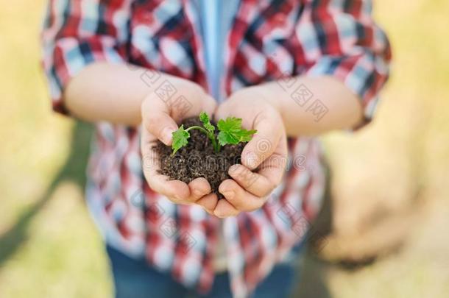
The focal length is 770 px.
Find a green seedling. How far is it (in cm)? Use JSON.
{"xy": [208, 129], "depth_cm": 67.5}
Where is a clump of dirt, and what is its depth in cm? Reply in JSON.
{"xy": [199, 158], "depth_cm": 67.8}
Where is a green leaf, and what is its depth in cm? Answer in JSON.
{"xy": [233, 132], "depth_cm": 65.1}
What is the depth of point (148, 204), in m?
0.769
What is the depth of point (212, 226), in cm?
77.4
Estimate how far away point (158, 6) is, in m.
0.716
